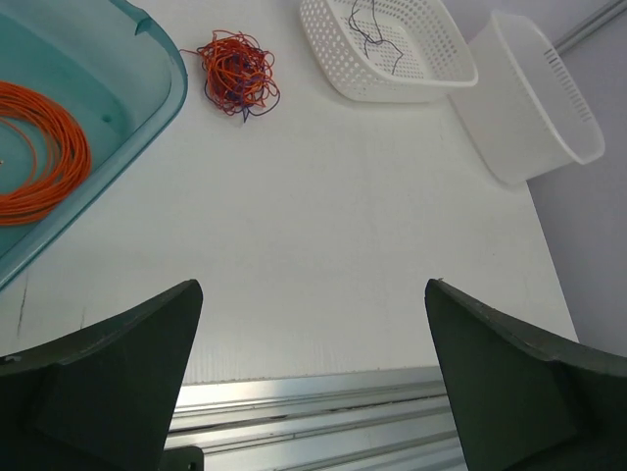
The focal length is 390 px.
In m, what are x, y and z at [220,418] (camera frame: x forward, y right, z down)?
(0.351, -0.073, 0.159)

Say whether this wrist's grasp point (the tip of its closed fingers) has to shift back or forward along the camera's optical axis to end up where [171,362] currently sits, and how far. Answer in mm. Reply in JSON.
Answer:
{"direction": "back", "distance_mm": 31}

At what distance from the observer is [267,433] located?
1.206 ft

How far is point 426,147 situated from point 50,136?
1.882 feet

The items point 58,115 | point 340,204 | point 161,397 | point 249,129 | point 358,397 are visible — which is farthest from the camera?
point 340,204

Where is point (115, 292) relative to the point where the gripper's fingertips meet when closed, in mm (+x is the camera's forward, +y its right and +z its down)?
(193, -164, 24)

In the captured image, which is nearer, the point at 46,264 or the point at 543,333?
the point at 543,333

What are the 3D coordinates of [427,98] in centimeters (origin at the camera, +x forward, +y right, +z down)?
(68.6, 23.5, -27.1)

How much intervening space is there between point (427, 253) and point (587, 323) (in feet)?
1.60

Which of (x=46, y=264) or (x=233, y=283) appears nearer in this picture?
(x=46, y=264)

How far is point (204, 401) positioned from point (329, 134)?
0.39 metres

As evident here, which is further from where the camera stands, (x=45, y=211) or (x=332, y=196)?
(x=332, y=196)

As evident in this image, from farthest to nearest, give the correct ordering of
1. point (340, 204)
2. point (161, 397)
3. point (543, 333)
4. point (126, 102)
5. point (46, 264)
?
point (340, 204) > point (126, 102) > point (46, 264) > point (161, 397) > point (543, 333)

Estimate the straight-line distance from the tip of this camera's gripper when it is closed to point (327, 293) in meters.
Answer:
0.31

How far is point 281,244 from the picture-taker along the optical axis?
1.469ft

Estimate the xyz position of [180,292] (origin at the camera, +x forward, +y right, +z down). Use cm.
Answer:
(12.6, -4.0, 1.5)

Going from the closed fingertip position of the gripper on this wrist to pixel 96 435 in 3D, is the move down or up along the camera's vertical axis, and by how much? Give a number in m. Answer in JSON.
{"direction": "down", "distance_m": 0.022}

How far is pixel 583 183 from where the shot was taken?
2.670ft

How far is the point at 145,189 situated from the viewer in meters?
0.39

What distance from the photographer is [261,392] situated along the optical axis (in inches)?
14.87

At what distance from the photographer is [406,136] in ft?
2.17

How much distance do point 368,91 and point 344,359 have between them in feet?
1.31

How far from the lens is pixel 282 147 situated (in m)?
0.50

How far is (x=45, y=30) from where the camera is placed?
37.6cm

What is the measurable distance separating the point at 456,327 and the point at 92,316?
0.31 metres

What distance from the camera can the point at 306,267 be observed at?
45.5 cm

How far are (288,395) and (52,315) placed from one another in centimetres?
22.7
